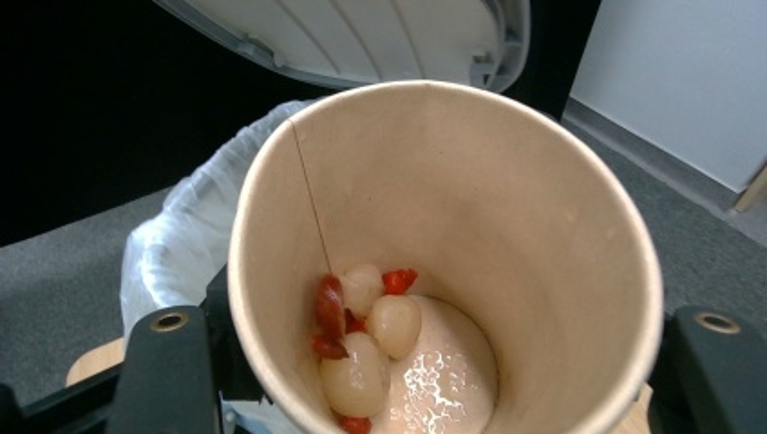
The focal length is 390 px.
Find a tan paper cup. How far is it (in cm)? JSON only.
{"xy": [418, 176], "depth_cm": 12.5}
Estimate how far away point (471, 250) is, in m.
0.144
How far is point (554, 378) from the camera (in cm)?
8.7
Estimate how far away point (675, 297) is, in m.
1.105
